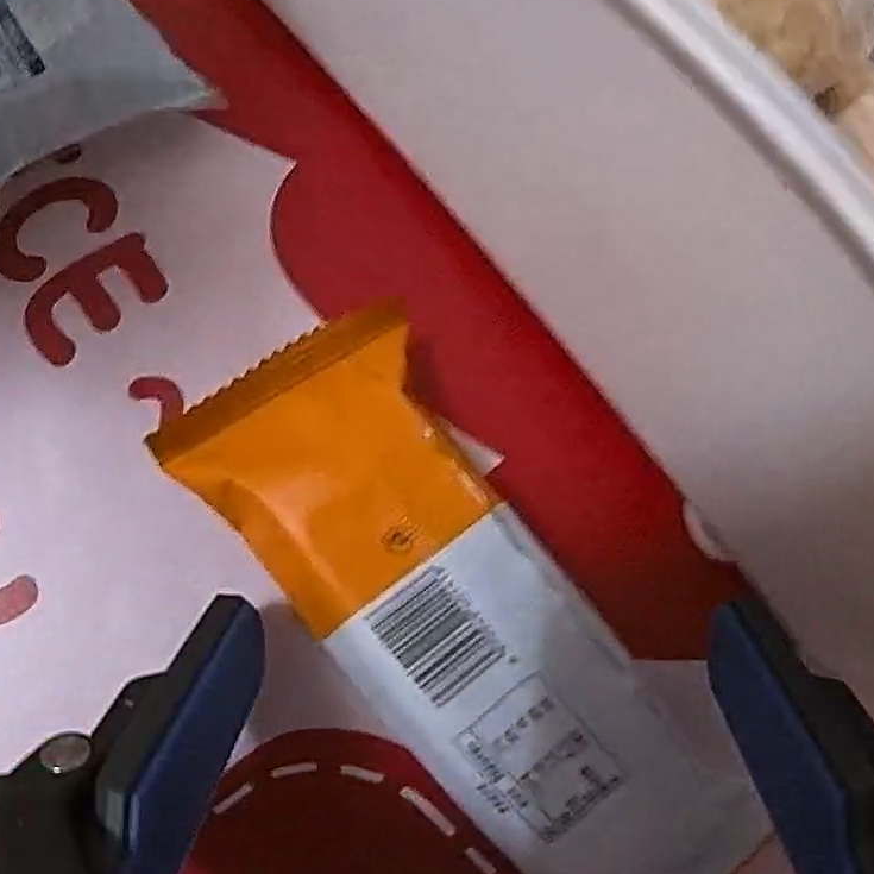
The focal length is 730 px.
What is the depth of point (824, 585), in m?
0.12
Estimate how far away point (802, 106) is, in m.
0.07
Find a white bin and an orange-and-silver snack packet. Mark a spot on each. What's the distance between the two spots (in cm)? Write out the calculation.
White bin: at (691, 227), depth ≈ 9.3 cm
Orange-and-silver snack packet: at (394, 549), depth ≈ 11.3 cm
Gap in the image plane ≈ 6.3 cm
Depth gap = 11.3 - 9.3 = 2.0 cm
Distance = sqrt(gap in the image plane^2 + depth gap^2) = sqrt(6.3^2 + 2.0^2) = 6.6 cm
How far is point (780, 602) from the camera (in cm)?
13.4
